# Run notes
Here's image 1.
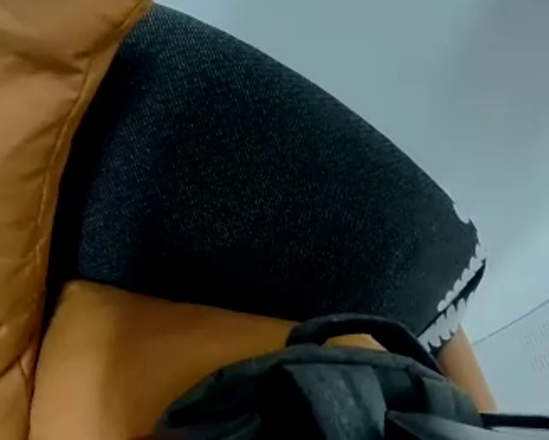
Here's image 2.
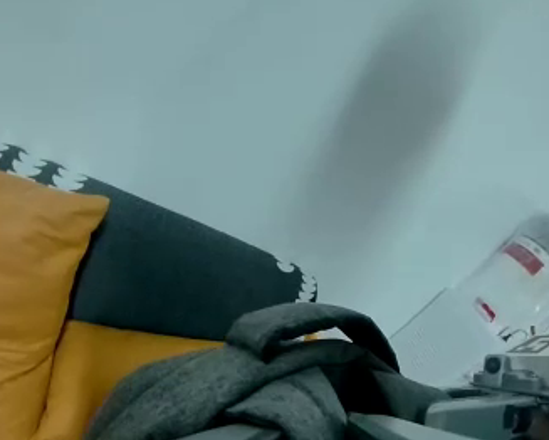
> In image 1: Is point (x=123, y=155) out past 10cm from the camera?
Yes
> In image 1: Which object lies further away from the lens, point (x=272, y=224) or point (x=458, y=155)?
point (x=458, y=155)
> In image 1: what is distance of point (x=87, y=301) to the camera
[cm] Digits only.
16.0
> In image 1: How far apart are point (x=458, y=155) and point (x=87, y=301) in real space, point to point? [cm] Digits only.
37.5
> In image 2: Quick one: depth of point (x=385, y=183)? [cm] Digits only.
50.2
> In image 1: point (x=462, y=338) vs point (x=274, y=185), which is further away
point (x=462, y=338)
